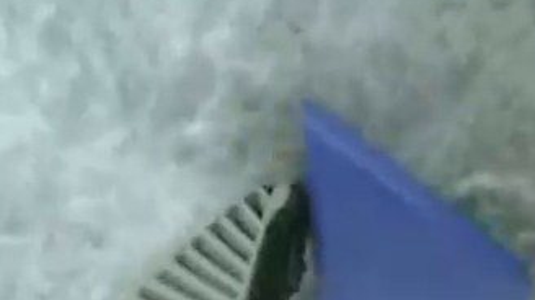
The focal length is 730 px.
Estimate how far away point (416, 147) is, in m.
0.11
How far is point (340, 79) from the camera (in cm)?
10.4
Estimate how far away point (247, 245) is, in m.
0.10
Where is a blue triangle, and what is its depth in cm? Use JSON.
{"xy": [416, 281], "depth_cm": 11.3}
